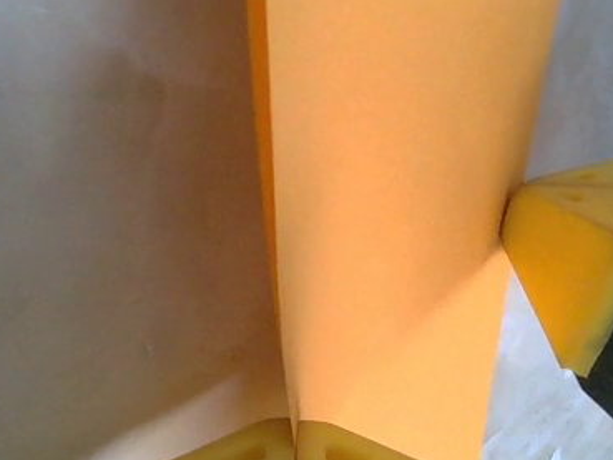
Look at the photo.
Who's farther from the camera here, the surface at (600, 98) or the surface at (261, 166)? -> The surface at (600, 98).
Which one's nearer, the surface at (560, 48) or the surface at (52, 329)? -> The surface at (52, 329).
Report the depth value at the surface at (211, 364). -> 10.4 cm.
